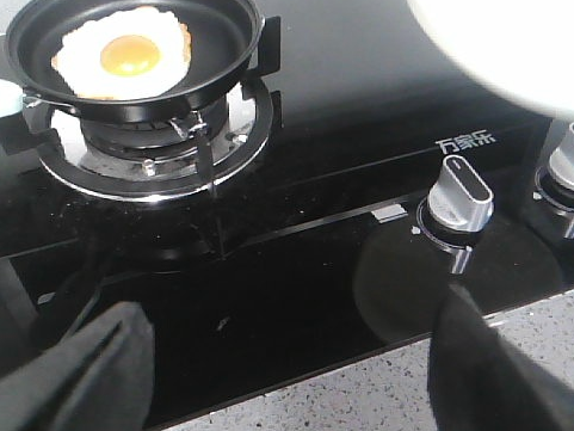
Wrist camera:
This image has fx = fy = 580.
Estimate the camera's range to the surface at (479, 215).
352 mm, roughly.
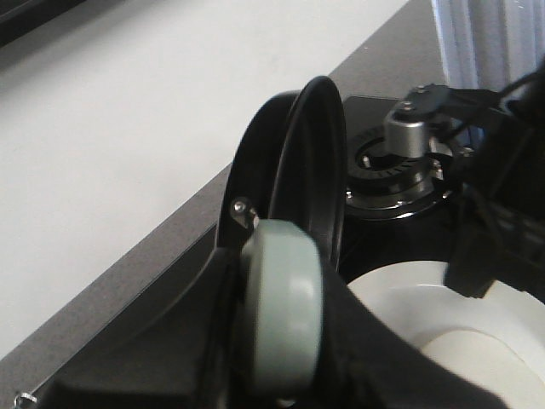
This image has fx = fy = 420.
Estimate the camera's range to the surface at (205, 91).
628 mm, roughly.
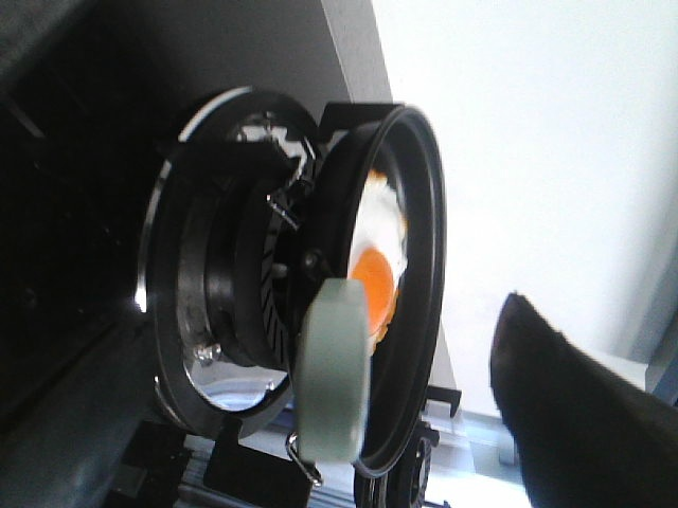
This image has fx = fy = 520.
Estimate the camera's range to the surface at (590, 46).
410 mm, roughly.
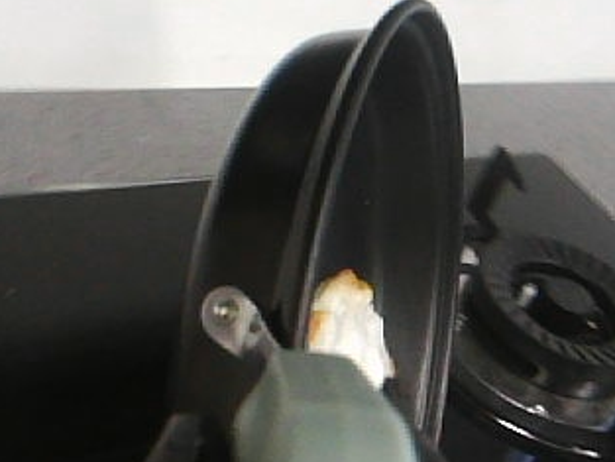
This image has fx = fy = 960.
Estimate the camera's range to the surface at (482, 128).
761 mm, roughly.
